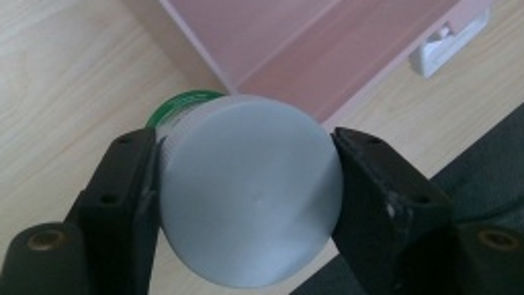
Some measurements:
[request] In the real world, how wide is the small grey-capped cylindrical jar in cm? Number only.
[reply] 3.8
[request] Checking: how far is the small grey-capped cylindrical jar from my camera right now in cm? Number only.
[reply] 8.9
